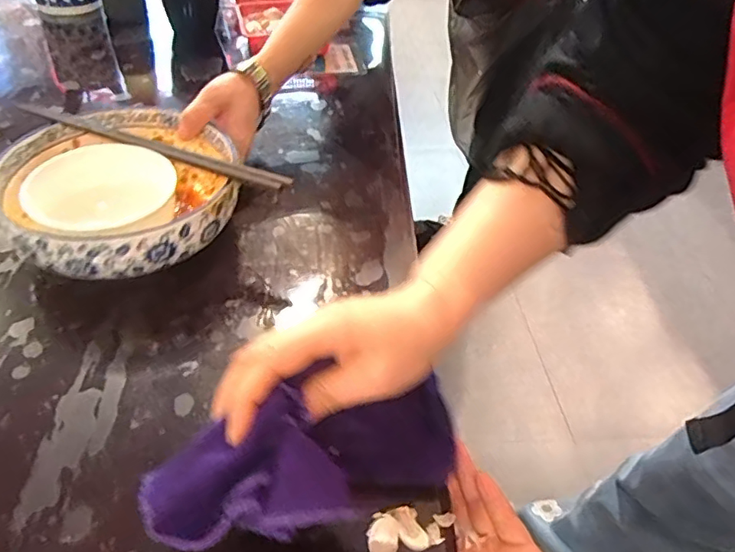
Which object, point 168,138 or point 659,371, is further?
point 659,371

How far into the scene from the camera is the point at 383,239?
19.46 inches

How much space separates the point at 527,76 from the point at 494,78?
6.3cm

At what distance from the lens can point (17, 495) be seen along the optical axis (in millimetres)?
299

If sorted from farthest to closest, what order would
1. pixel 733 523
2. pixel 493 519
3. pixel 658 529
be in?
pixel 658 529
pixel 733 523
pixel 493 519

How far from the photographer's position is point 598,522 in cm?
81.6

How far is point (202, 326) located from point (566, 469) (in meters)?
1.089

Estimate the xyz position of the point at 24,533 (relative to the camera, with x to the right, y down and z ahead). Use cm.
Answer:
(-18.6, 13.9, 28.4)

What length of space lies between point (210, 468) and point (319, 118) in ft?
1.532

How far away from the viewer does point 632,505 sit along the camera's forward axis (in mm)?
736

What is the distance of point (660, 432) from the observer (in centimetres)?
132.2

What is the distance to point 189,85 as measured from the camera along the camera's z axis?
2.259 feet

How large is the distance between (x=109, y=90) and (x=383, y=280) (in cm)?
72.4

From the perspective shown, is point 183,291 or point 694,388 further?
point 694,388

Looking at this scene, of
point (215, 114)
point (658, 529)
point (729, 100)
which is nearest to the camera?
point (729, 100)

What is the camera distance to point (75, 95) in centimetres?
87.3

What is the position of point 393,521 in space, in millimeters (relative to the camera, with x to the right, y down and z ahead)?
(14, 137, 308)

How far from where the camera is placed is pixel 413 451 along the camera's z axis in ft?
1.076

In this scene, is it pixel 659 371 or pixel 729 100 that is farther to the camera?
pixel 659 371

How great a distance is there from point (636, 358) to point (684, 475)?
0.908 metres

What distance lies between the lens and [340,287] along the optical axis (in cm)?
45.0

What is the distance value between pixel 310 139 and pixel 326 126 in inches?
1.44

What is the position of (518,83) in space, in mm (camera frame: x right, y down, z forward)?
(304, -391, 1134)
